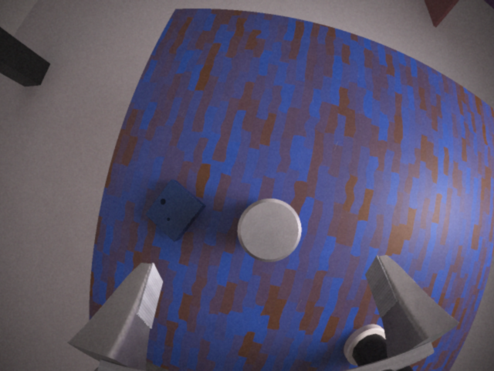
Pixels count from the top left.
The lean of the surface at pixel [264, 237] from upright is 90 deg.
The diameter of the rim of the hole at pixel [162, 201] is 1 cm.
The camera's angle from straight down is 6 deg.
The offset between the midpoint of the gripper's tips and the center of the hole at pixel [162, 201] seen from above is 16 cm.
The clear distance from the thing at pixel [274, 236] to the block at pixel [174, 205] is 7 cm.
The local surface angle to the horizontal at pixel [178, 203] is 0 deg.
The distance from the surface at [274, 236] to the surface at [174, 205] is 17 cm.
